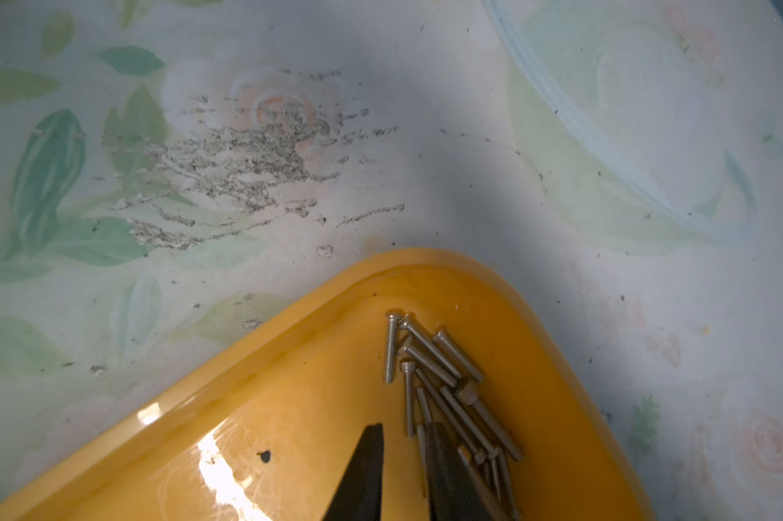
Q: fingers to the single yellow tray at <291, 405> how far
(in mm)
A: 71
Q: how far is the dozen screws at <445, 396> in front of gripper along the direction its pointing
(in mm)
A: 50
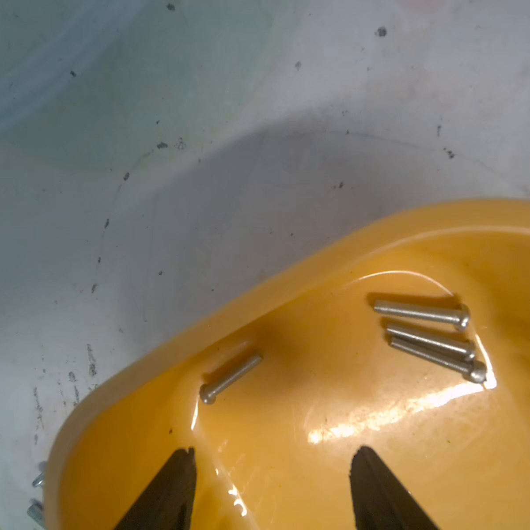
Q: fingers to the lone screw at <229, 378> how far
(in mm)
A: 44
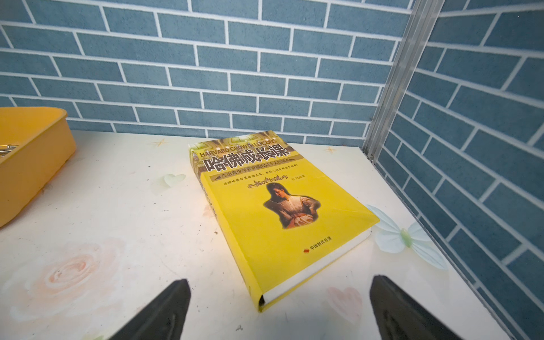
Q: fingers to the yellow book at <279, 205> how far
(in mm)
A: 150
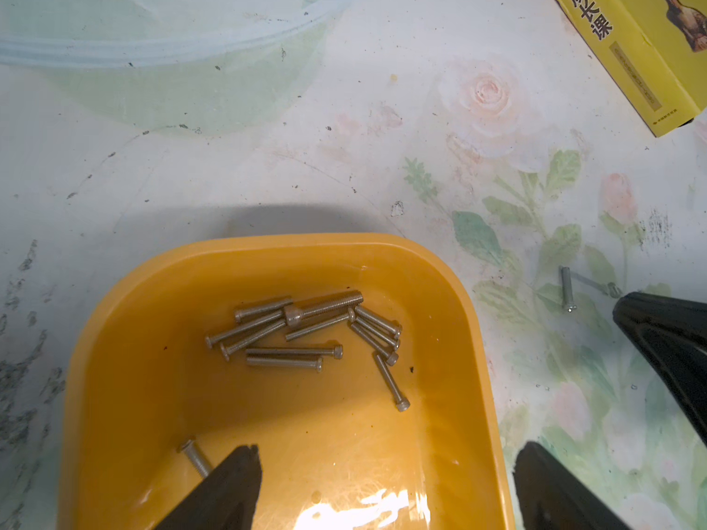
Q: fingers to the dozen screws at <307, 331> how far
(in mm)
A: 105
